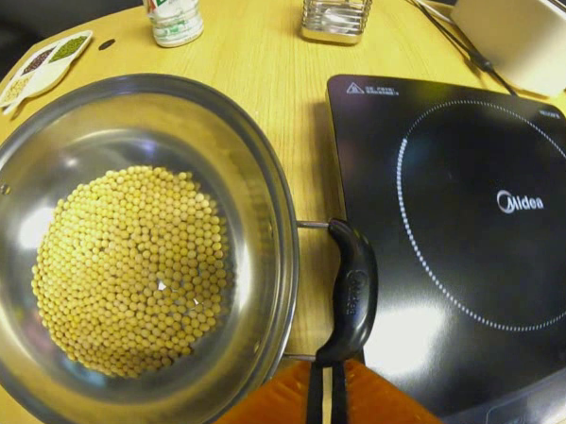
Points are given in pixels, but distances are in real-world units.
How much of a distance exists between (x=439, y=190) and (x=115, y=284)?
238 mm

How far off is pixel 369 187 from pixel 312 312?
0.101 m

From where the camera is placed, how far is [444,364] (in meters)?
0.134

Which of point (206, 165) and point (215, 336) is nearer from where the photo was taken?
point (215, 336)

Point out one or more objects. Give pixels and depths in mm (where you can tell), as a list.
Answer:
- wire basket (337, 6)
- white toaster (527, 29): 197 mm
- black induction cooktop (493, 227): 163 mm
- steel pot (3, 255)

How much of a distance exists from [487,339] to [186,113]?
0.854 ft

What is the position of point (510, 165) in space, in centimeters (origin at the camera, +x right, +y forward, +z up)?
(17.0, 18.0, 4.3)

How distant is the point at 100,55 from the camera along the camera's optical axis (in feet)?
1.095

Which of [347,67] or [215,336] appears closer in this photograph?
[215,336]

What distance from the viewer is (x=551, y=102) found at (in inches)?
10.93

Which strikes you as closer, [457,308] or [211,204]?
[457,308]

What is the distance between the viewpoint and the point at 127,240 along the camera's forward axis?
0.679ft

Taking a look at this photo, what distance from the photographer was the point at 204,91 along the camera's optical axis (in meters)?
0.185

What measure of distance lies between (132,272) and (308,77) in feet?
0.861

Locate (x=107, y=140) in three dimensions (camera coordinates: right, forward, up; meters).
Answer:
(-0.151, 0.220, 0.069)

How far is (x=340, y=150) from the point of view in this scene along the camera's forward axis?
0.617 feet

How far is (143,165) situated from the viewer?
8.95 inches

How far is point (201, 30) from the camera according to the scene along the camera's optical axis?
32.6 centimetres
